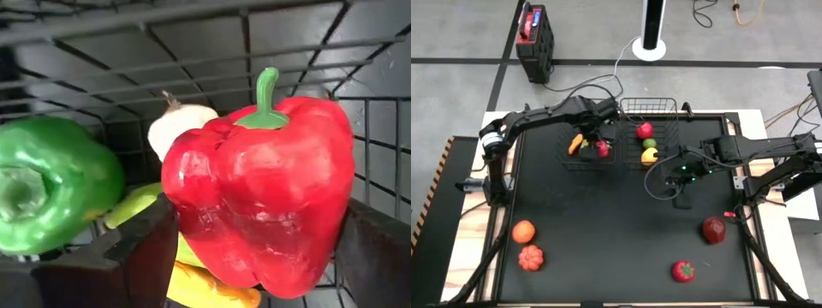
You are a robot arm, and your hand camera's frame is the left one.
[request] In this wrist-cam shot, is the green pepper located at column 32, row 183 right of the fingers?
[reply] no
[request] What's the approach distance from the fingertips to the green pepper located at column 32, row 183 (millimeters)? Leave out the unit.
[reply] 32
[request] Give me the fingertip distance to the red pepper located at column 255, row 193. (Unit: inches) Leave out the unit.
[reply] 1.2
